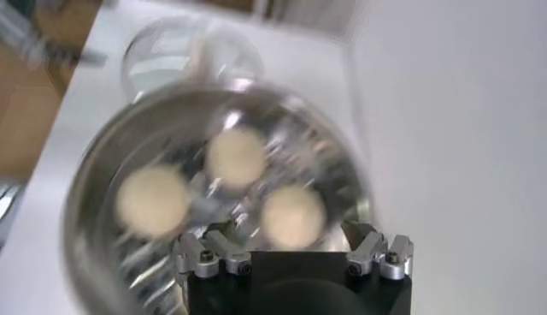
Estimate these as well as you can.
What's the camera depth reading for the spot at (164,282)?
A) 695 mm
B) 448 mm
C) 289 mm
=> C) 289 mm
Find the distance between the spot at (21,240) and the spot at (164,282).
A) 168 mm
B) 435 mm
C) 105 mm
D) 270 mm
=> D) 270 mm
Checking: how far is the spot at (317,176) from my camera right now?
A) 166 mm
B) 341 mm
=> B) 341 mm
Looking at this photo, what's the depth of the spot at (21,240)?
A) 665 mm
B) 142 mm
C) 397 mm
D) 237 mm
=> C) 397 mm
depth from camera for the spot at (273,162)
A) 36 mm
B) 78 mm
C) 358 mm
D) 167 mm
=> C) 358 mm
